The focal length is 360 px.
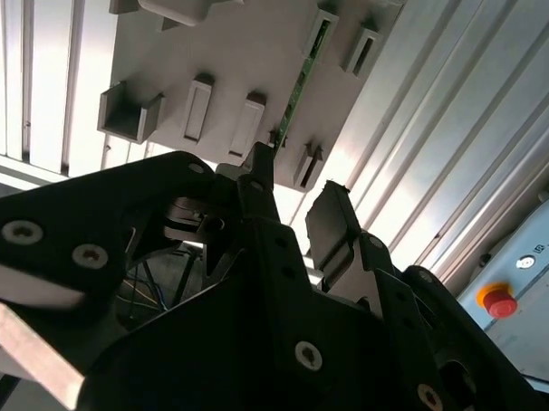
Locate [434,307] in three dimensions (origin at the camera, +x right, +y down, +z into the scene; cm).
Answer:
(4.9, 3.1, 11.1)

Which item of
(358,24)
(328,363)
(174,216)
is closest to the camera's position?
(328,363)

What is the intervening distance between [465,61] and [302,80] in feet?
0.45

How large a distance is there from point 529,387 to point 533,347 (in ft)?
1.43

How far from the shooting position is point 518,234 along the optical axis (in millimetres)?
345

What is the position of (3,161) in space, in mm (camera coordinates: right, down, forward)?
(-281, -45, 365)

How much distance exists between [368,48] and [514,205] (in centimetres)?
23.2

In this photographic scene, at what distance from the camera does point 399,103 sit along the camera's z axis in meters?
0.32

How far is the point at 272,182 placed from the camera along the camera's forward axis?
0.420ft

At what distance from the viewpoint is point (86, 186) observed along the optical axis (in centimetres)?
8.5

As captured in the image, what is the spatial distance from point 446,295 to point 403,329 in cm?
4.1

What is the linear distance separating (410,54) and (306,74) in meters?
0.09

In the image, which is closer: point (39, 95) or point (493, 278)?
point (39, 95)

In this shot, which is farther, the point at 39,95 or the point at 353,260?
the point at 39,95

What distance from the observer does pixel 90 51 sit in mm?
303

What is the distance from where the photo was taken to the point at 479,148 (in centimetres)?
33.4

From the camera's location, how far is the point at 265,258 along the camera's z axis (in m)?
0.09

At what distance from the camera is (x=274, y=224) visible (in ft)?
0.33

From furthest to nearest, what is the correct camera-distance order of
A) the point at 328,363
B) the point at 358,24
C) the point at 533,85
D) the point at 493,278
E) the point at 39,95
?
the point at 493,278, the point at 39,95, the point at 533,85, the point at 358,24, the point at 328,363

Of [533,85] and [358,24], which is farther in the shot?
[533,85]

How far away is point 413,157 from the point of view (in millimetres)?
343

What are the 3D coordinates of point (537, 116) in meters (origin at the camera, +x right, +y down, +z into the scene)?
(0.234, -0.079, 0.316)

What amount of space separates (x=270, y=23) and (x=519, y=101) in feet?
0.74
